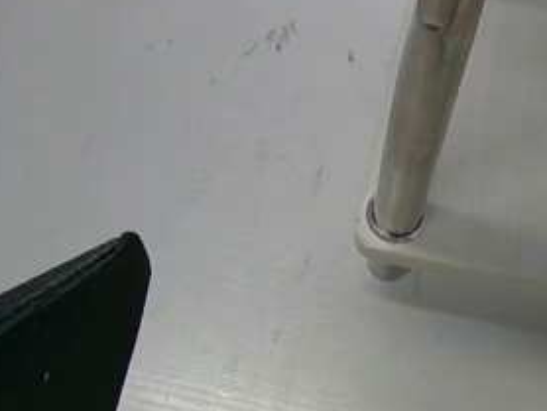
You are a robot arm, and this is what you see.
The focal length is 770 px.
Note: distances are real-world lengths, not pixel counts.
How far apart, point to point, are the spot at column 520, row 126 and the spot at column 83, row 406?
distance from the spot at column 520, row 126 to the spot at column 83, row 406 is roughly 32 cm
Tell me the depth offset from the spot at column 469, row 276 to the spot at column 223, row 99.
Measured from the camera, the spot at column 223, row 99 sits behind the spot at column 469, row 276 by 11 cm.
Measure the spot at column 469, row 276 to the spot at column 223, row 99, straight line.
The 3D distance between the spot at column 469, row 276 and the spot at column 223, row 99 comes to 20 cm.
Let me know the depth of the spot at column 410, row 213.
The depth at the spot at column 410, row 213 is 36 cm.
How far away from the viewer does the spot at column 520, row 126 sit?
In camera coordinates, the spot at column 520, row 126 has a depth of 40 cm.
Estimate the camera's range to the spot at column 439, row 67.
The range from the camera to the spot at column 439, row 67 is 24 cm.
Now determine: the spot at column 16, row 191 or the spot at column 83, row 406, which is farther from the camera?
Between the spot at column 16, row 191 and the spot at column 83, row 406, the object deeper in the scene is the spot at column 16, row 191.
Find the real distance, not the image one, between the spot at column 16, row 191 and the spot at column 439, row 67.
The spot at column 16, row 191 and the spot at column 439, row 67 sit about 31 cm from each other.
